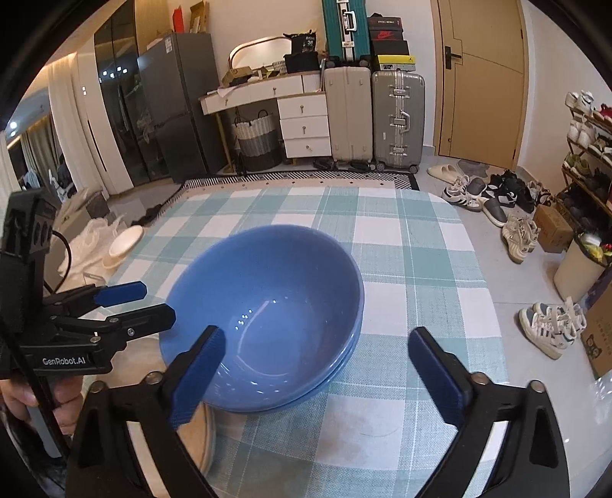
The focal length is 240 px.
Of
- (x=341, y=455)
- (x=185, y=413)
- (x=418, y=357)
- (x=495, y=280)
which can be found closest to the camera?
(x=185, y=413)

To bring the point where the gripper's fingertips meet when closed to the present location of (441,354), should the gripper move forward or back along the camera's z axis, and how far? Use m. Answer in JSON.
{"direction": "back", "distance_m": 0.048}

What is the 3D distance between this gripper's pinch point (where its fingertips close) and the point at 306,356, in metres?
0.112

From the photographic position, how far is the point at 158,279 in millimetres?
389

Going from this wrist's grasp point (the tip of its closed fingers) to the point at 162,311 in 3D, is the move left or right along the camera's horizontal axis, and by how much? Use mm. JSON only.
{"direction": "left", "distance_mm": 134}

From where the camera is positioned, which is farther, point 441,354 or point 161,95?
point 161,95

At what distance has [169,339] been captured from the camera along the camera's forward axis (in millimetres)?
179

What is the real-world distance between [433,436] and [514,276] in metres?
1.161

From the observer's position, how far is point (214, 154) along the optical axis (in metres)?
2.012

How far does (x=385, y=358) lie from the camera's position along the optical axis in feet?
0.800

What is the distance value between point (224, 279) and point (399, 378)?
0.226m

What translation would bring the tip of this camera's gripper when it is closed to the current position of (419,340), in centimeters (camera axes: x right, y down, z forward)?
(4.6, -0.1, -3.3)

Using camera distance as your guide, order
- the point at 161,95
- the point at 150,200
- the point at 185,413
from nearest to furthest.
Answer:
the point at 185,413
the point at 161,95
the point at 150,200

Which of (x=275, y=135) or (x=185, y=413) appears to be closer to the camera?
(x=185, y=413)

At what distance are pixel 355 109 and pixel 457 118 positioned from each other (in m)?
1.167

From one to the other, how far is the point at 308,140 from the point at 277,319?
1.833 m

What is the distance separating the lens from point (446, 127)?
70.29 inches

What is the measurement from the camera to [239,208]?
528 millimetres

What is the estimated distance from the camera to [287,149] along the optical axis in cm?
183.9

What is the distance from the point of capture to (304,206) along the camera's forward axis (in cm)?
49.3

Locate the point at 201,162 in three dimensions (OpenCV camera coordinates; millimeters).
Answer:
(-1134, -1003, 1960)

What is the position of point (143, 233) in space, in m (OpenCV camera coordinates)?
(-0.565, -0.098, 0.611)

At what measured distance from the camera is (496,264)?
3.138 feet

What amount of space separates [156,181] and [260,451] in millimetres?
3348

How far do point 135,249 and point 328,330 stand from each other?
56.4 cm

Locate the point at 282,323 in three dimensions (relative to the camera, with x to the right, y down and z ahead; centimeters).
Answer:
(-3.8, 6.8, 25.5)

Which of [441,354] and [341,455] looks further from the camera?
[341,455]
